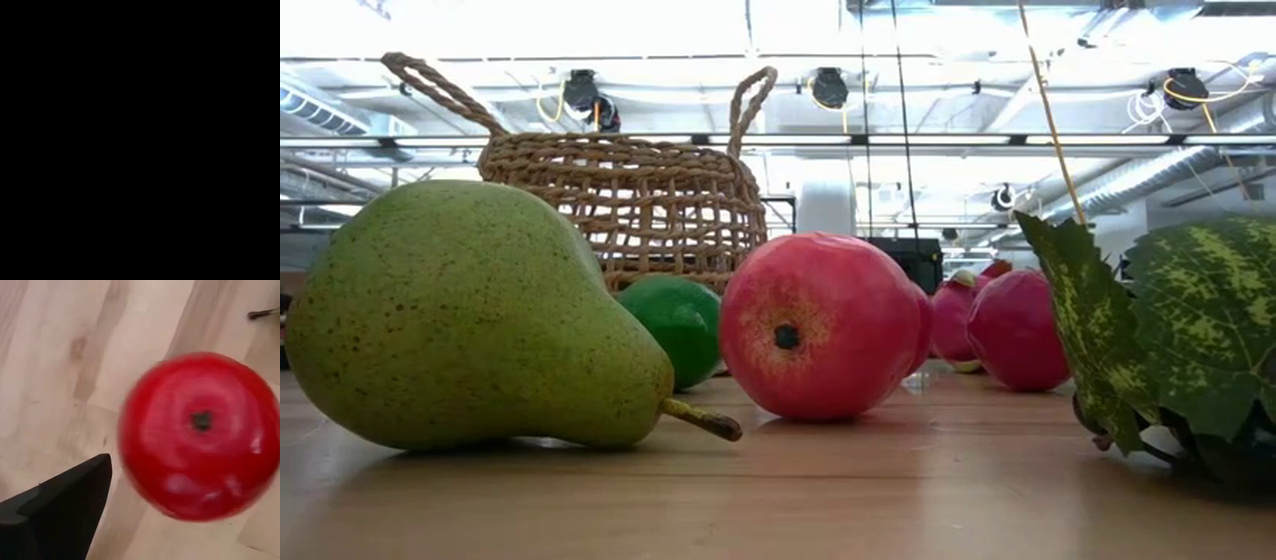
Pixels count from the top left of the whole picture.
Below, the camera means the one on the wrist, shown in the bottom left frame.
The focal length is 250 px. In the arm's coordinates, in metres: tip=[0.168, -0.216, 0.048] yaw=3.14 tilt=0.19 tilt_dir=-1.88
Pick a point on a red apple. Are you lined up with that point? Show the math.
Red apple: at (201, 436)
Spot straight below the gripper: (199, 466)
Error right in the picture ≈ -0.002 m
Error up in the picture ≈ 0.018 m
Picture right, in the arm's axes = (cos(yaw), sin(yaw)) = (cos(3.14), sin(3.14)) = (-1.000, 0.002)
Picture up, in the arm's axes = (-sin(yaw), cos(yaw)) = (-0.002, -1.000)
Move = error right × picture right + error up × picture up = -0.002 × (-1.000, 0.002) + 0.018 × (-0.002, -1.000) = (0.002, -0.018) m
Target = tip + move = (0.168, -0.216) + (0.002, -0.018) = (0.170, -0.234) m
Length of the move = √(0.002² + (-0.018)²) = 0.018 m
Lined up (within 0.02 m)? 0.018 < 0.02, so yes
